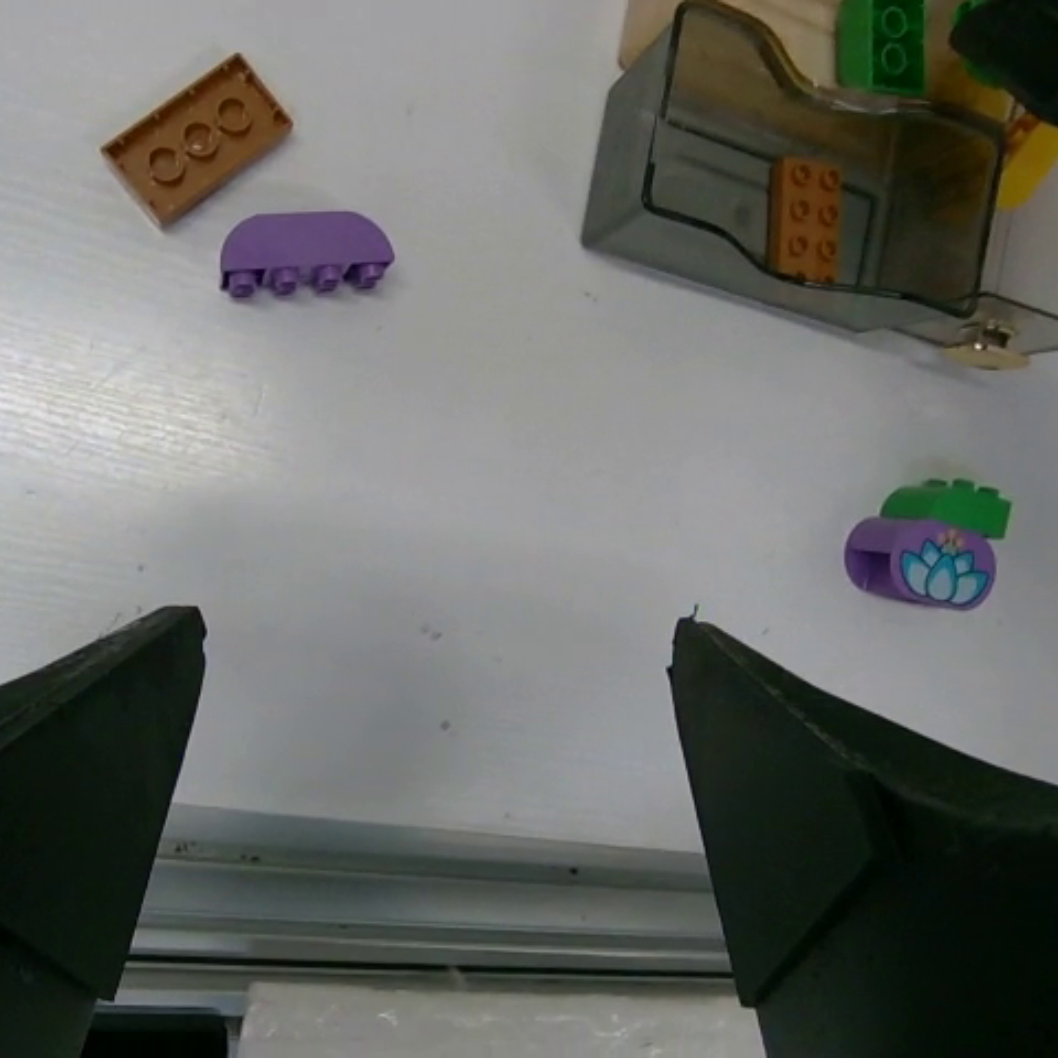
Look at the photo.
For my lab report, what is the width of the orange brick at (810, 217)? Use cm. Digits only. 3
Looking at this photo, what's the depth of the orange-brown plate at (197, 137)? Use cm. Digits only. 32
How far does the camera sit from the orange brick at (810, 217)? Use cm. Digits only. 39
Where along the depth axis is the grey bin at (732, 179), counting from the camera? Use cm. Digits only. 39
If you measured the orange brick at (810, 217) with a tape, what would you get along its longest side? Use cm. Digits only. 5
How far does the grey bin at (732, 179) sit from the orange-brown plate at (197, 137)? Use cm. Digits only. 23
